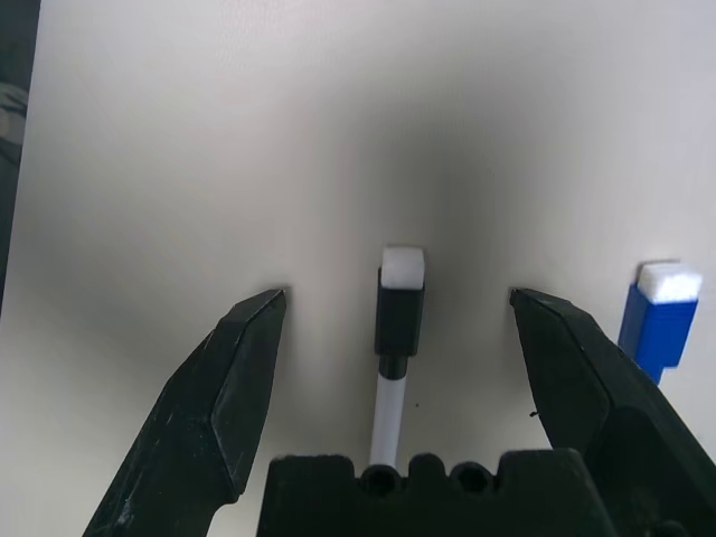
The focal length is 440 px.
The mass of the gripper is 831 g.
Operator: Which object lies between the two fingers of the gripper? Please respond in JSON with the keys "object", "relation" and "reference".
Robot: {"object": "black-and-white marker", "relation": "between", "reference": "gripper fingers"}
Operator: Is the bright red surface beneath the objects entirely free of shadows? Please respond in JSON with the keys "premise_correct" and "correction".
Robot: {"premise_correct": false, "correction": "The surface is pale whitish grey rather than bright red, and shadows are visible on it."}
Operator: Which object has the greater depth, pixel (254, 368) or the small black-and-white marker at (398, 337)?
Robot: the small black-and-white marker at (398, 337)
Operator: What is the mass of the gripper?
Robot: 831 g
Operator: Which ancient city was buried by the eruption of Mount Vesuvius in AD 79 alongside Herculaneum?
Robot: Pompeii
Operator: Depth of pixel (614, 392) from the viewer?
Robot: 8.1cm
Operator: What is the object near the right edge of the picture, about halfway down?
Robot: A blue item with a white tip, apparently a marker
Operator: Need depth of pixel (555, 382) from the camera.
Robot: 9.9cm
